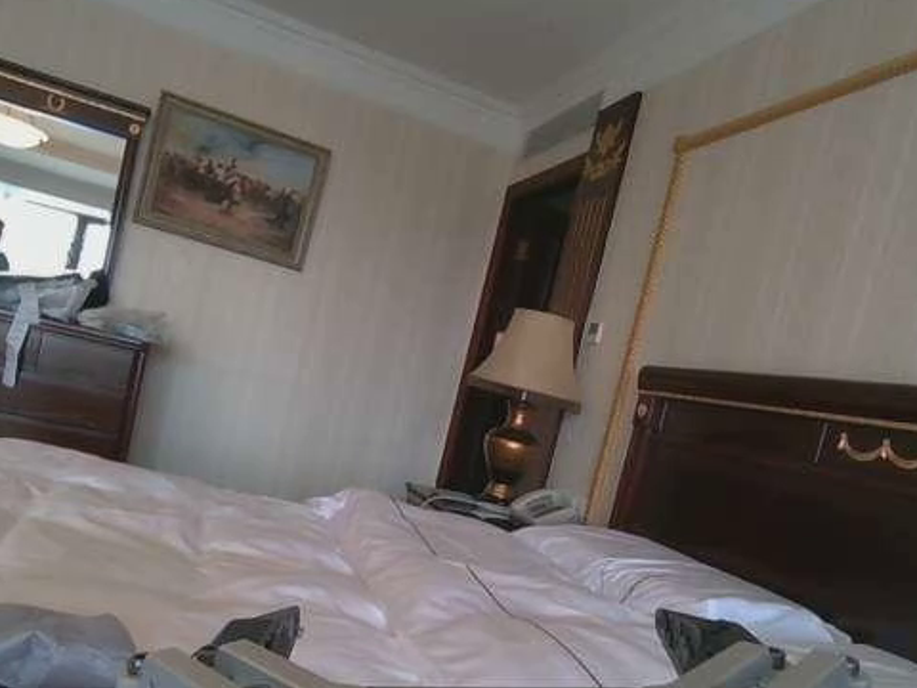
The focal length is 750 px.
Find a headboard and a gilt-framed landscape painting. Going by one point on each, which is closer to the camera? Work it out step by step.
Headboard: pixel (898, 507), depth ≈ 152.5 cm
Gilt-framed landscape painting: pixel (235, 186), depth ≈ 360.3 cm
Compare the depths: 152.5 < 360.3
Closer: headboard
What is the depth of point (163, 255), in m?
3.554
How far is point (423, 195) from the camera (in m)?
3.918
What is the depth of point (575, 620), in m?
1.101
